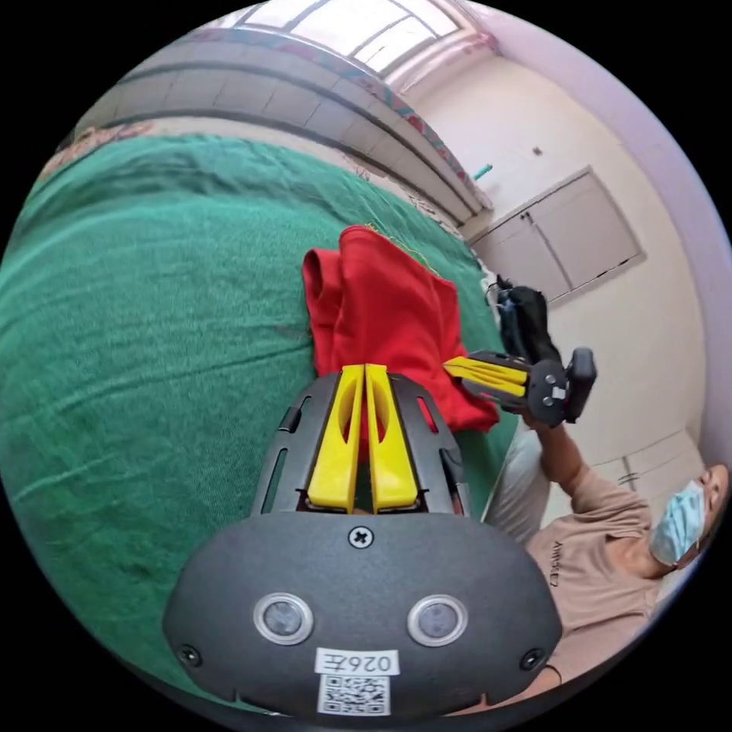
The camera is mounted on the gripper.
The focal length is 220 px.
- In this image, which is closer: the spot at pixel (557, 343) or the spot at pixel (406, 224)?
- Closer: the spot at pixel (406, 224)
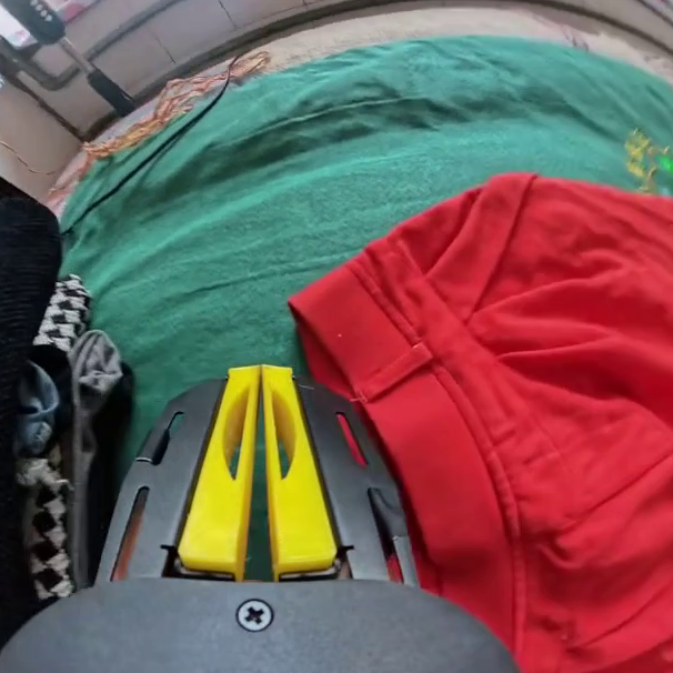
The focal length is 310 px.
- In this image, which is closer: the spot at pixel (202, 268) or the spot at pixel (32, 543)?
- Closer: the spot at pixel (32, 543)
